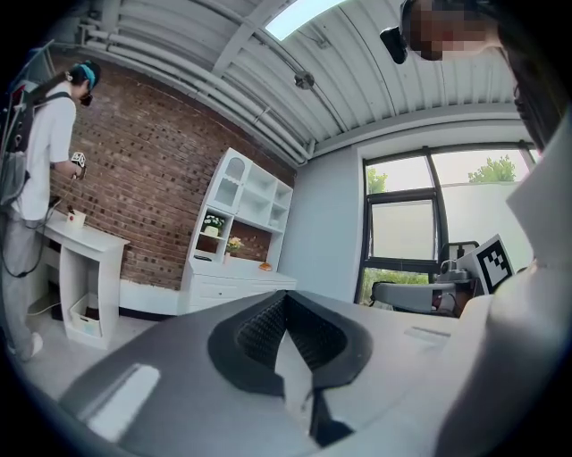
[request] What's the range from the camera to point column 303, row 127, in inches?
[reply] 73.8 in
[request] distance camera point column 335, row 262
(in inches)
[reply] 58.4 in
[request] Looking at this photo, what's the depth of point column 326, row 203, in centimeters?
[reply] 181.1 cm
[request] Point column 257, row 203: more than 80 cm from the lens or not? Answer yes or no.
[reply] yes
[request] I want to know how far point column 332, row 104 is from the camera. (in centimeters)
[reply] 137.5 cm
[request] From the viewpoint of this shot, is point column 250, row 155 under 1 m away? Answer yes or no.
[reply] no
